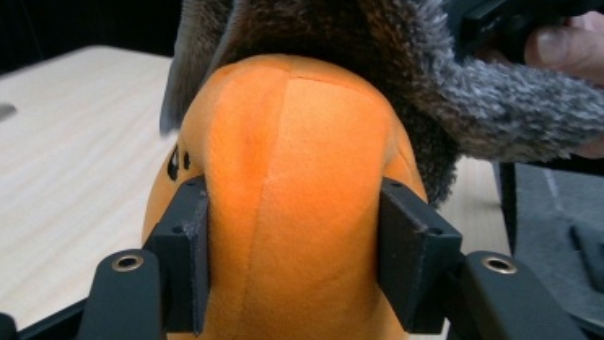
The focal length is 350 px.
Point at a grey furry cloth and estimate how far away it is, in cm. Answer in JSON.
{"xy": [402, 56], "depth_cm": 10.7}
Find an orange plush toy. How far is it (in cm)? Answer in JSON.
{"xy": [292, 194], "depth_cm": 8.2}
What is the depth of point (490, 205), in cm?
29.3
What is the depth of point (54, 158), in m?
0.325
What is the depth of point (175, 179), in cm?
10.9
